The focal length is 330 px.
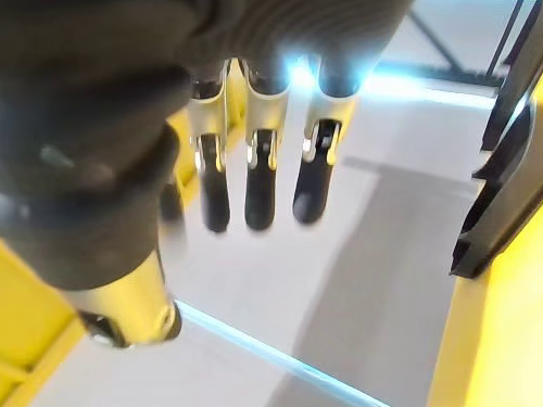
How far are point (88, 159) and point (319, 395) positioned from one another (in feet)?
2.896

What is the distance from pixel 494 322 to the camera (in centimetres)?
41.8

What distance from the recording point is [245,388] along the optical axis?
32.04 inches

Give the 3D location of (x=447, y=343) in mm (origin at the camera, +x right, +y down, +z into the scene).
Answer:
(287, 230, 554)

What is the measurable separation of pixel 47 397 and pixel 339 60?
1.178 metres

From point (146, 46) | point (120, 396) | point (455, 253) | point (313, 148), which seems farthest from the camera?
point (120, 396)

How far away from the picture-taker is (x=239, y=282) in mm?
1024

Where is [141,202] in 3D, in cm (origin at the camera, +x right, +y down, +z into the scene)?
(-2.5, 0.0, 6.1)

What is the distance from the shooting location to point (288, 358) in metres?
0.851

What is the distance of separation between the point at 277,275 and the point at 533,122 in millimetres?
740

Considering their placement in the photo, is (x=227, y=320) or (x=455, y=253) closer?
(x=455, y=253)

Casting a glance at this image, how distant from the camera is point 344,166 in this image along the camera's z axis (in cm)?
131.3

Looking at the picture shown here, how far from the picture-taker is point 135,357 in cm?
90.3

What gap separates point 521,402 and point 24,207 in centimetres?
39.4

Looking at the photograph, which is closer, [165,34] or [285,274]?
[165,34]

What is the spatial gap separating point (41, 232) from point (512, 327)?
45.5cm

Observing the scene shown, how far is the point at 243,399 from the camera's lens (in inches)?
31.37

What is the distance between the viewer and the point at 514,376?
1.064 ft

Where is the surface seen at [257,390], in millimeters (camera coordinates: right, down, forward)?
(-36, 473, 809)

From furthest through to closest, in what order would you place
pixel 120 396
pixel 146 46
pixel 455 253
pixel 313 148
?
pixel 120 396, pixel 455 253, pixel 313 148, pixel 146 46

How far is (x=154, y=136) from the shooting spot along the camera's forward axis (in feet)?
0.199

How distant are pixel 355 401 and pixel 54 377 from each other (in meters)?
0.849
